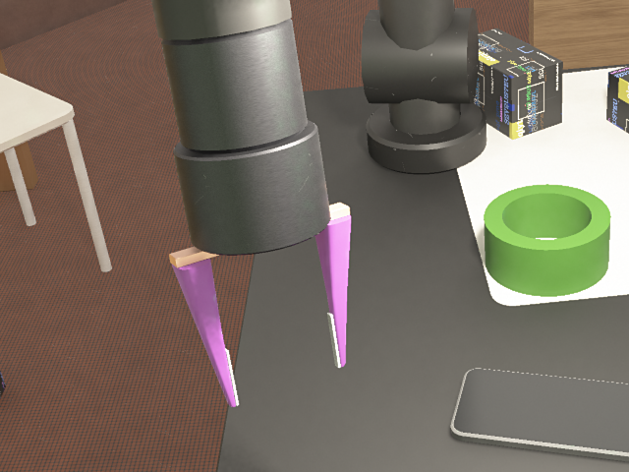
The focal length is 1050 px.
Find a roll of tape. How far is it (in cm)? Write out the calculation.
Position in the image: (549, 257)
Endpoints: (485, 240), (609, 240)
Size in pixels = 609 - 485 = 124 px
Real size: about 10.4 cm
Distance from the camera = focal length * real size / size in pixels = 1050 * 10.4 / 124 = 88.1 cm
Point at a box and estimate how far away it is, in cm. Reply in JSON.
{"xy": [517, 85], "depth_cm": 109.6}
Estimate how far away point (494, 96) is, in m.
1.131
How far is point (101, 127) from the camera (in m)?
3.445
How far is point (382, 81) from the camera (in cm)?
105.3
